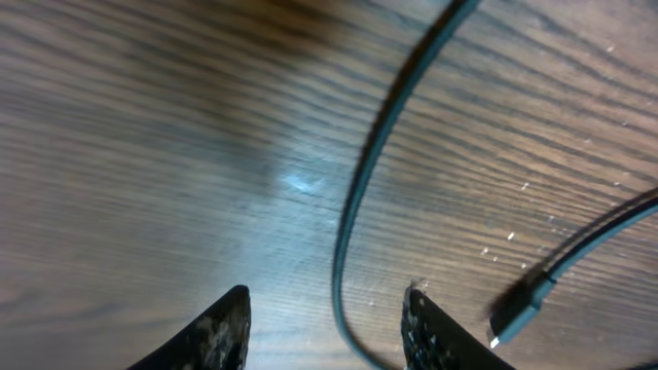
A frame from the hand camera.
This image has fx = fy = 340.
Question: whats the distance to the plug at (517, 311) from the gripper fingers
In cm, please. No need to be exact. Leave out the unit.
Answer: 9

